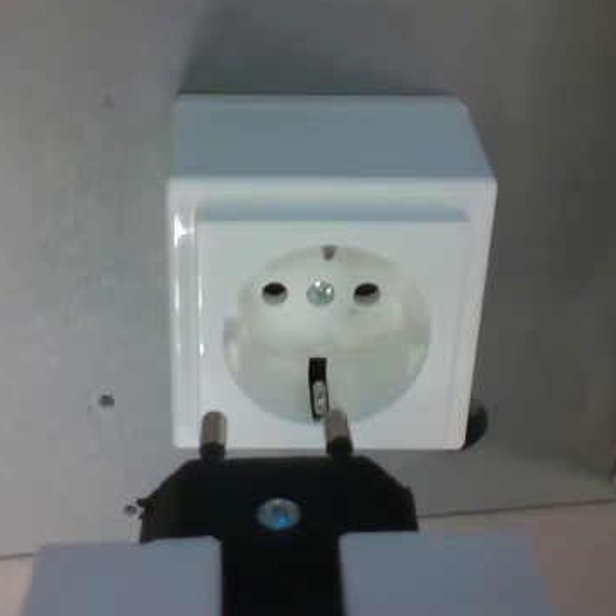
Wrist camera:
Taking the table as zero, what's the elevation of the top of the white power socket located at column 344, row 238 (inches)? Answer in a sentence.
It reaches 2.0 inches.
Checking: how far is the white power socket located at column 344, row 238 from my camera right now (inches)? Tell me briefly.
Somewhere near 7.4 inches.
